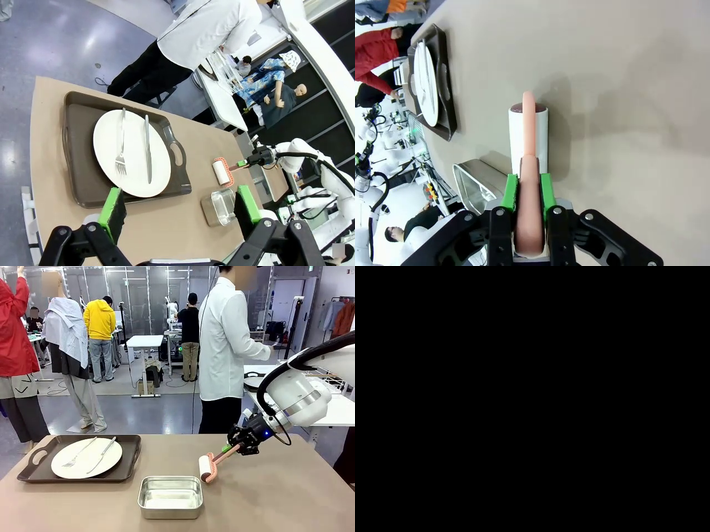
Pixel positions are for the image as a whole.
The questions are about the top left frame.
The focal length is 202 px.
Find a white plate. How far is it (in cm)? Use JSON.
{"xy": [133, 186], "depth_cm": 47.6}
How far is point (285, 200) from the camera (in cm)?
217.4
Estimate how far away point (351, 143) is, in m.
3.065
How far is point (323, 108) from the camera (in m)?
3.548
